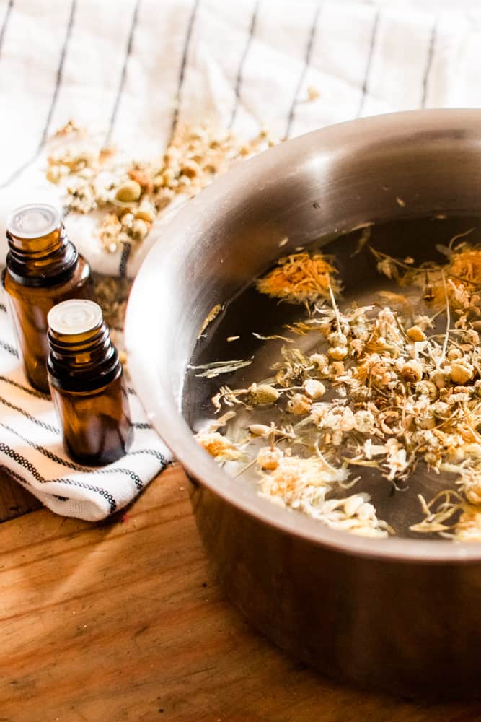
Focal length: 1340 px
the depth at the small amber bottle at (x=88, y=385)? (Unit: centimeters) About 39.9 centimeters
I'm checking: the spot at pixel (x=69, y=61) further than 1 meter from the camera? No
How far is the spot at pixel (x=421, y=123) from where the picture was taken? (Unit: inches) About 16.8 inches
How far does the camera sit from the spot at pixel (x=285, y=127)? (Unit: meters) About 0.513 meters
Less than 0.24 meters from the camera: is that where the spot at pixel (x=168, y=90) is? No
